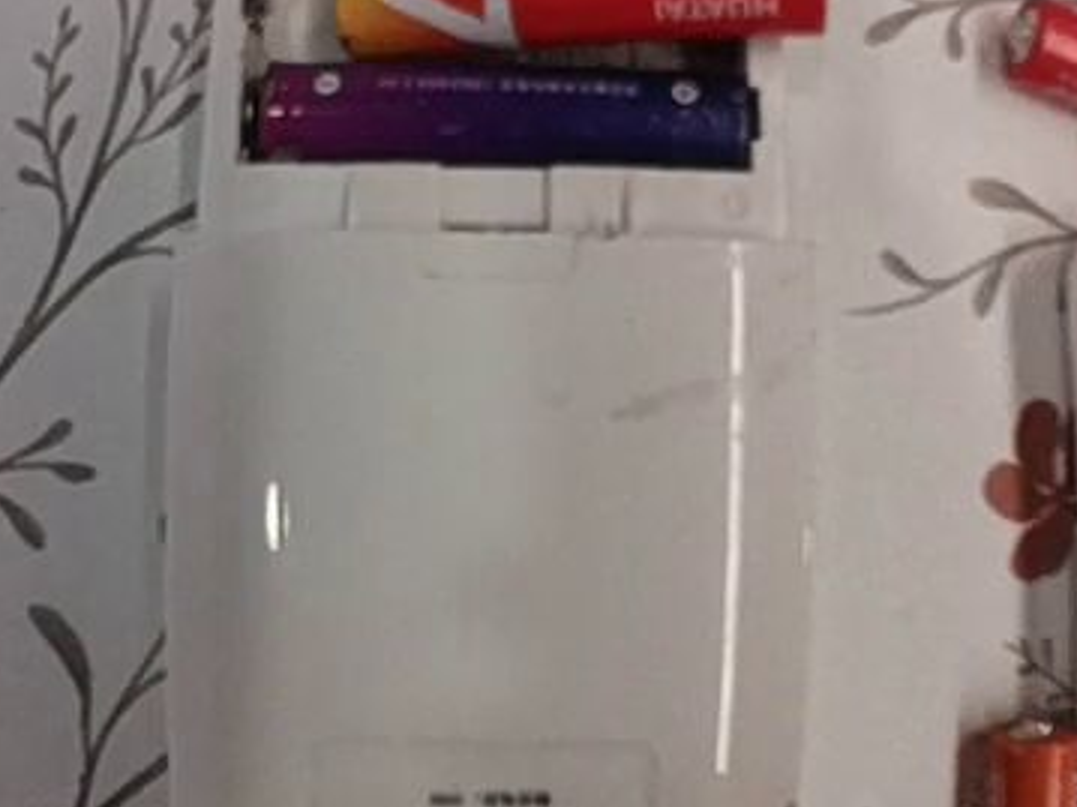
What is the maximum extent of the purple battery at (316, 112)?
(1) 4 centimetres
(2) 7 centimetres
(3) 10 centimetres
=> (1)
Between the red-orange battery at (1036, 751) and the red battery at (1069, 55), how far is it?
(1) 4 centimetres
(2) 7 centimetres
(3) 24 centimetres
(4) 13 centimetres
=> (2)
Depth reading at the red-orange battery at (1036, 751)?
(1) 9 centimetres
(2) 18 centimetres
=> (1)
